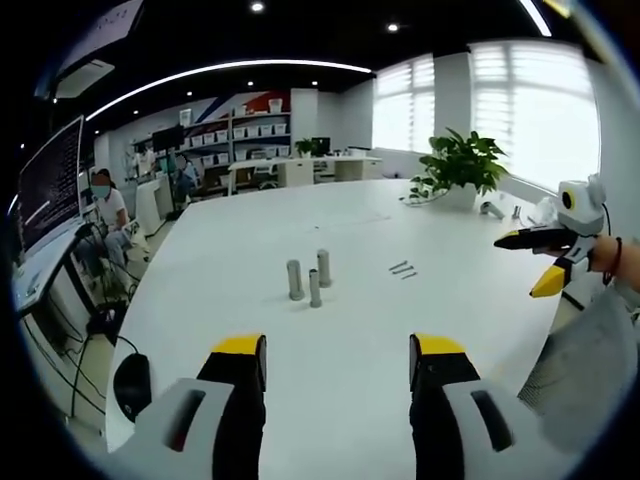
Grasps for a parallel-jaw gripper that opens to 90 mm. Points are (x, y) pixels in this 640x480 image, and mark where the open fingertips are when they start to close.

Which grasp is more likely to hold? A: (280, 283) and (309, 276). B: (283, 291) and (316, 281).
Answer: A

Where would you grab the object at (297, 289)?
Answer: [[276, 280], [313, 276]]

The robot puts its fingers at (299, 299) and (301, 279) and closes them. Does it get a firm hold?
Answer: No

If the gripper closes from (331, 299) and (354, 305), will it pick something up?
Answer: No

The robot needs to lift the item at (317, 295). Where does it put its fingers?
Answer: [[300, 287], [328, 287]]

